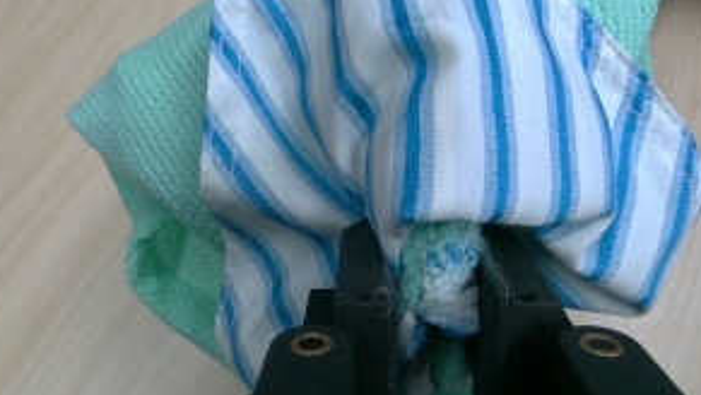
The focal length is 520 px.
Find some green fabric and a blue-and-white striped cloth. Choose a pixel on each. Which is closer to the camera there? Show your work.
Green fabric: pixel (143, 102), depth ≈ 11.1 cm
Blue-and-white striped cloth: pixel (429, 97), depth ≈ 8.3 cm
Compare the depths: 8.3 < 11.1
Answer: blue-and-white striped cloth
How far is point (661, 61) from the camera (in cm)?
30.5
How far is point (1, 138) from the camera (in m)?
0.257
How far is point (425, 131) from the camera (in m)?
0.083
